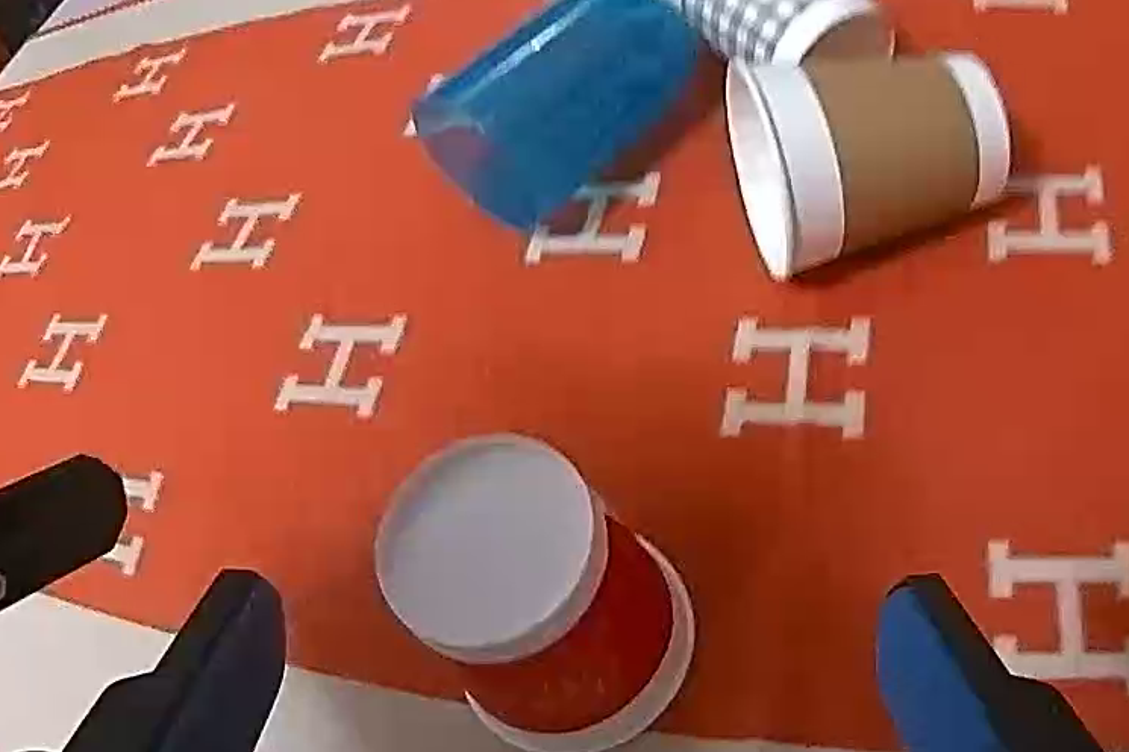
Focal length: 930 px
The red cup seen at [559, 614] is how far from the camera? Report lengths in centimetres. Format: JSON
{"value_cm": 21.1}
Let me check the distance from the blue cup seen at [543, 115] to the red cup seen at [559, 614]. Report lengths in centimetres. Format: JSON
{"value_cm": 21.9}
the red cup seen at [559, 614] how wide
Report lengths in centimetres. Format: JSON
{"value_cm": 5.4}
